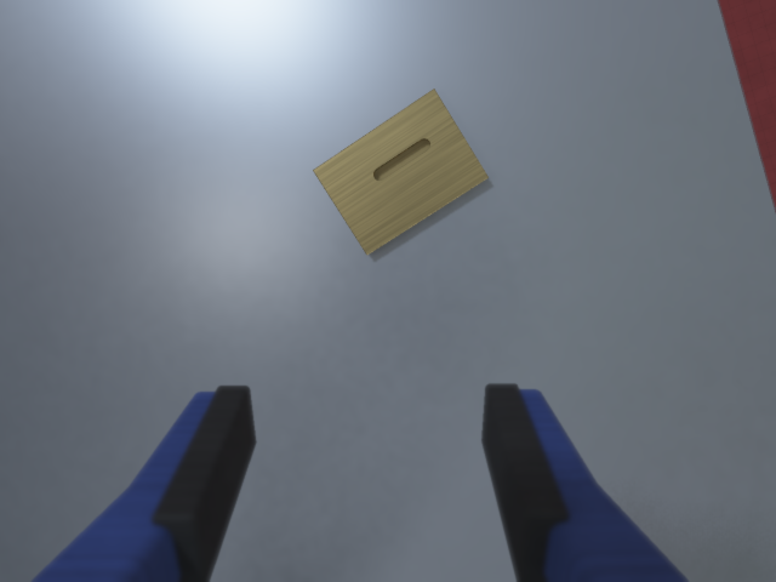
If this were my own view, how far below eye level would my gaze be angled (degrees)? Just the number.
81
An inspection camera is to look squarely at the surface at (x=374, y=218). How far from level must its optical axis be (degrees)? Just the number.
90
